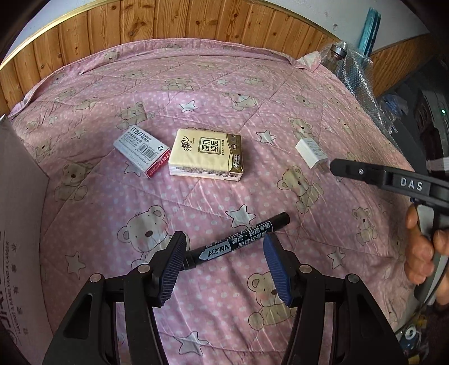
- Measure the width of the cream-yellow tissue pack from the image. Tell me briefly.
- For the cream-yellow tissue pack, the width is 7.2 cm.
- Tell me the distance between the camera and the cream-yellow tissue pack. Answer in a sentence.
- Relative to the camera, the cream-yellow tissue pack sits at a depth of 16.7 cm.
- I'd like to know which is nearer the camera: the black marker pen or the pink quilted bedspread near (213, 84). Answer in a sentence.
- Depth-wise, of the black marker pen and the pink quilted bedspread, the nearer is the black marker pen.
